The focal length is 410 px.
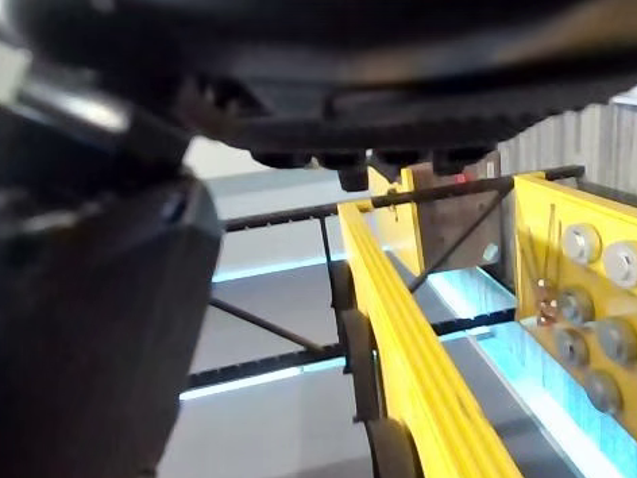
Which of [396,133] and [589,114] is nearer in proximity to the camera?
[396,133]

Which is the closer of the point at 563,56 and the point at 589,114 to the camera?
the point at 563,56

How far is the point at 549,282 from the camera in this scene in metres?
1.007

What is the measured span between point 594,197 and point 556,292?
259mm

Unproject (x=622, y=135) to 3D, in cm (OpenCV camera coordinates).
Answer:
(76.8, -25.9, 99.8)

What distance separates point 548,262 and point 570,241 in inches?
4.24

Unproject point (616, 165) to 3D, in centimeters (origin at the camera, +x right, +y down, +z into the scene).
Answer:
(77.6, -19.0, 103.2)

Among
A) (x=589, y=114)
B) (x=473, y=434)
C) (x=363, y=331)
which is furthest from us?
(x=589, y=114)

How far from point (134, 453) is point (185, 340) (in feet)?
0.057

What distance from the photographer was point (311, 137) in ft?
0.201

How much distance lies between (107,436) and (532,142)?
1.555 m

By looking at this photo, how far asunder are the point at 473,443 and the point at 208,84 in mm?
326

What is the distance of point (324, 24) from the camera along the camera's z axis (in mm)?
45

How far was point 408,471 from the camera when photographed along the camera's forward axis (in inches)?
16.62

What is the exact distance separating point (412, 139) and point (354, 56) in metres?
0.019

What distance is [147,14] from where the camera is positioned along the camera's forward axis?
45 millimetres

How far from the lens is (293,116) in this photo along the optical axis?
5.6cm

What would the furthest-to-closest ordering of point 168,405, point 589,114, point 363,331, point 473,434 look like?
point 589,114 > point 363,331 > point 473,434 > point 168,405

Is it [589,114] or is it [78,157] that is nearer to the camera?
[78,157]

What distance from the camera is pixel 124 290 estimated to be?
0.171ft

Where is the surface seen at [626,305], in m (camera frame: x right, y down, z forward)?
(0.607, 0.133, 0.774)

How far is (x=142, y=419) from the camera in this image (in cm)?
6.1

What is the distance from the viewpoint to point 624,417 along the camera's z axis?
801mm
